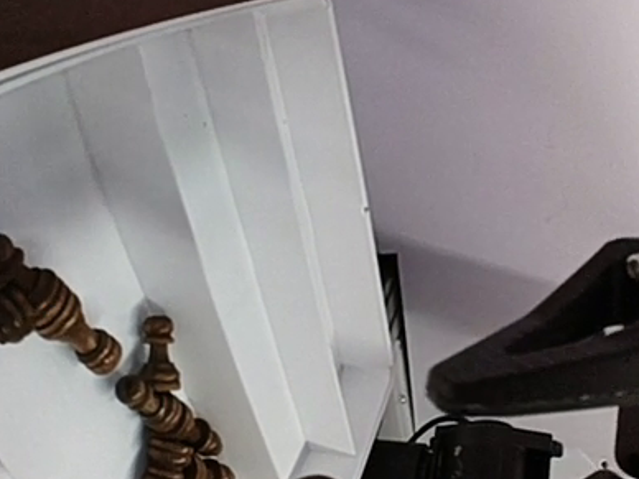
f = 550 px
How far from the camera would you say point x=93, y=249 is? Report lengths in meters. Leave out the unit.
0.18
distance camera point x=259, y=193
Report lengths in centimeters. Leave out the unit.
26
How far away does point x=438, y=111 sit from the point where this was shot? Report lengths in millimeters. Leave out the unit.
449
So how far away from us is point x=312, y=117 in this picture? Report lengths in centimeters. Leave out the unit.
32
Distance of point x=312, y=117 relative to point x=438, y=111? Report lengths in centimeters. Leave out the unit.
17
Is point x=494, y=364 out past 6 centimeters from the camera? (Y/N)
Y
